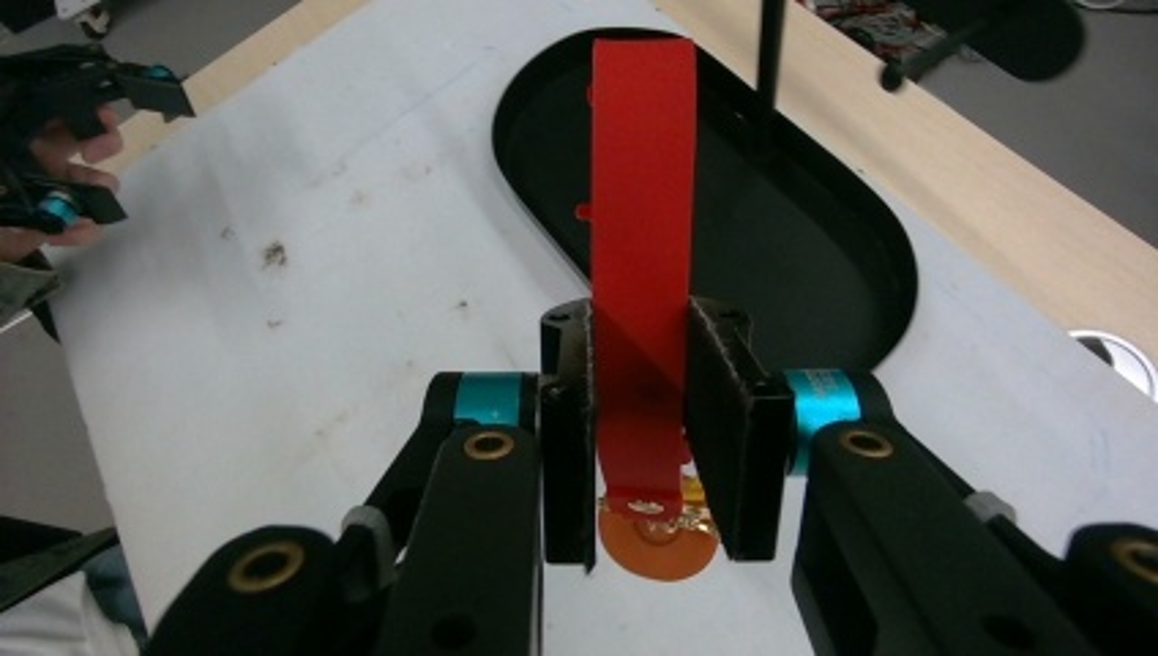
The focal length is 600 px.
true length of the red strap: 8.7 cm.
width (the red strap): 1.7 cm.
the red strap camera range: 10.2 cm.
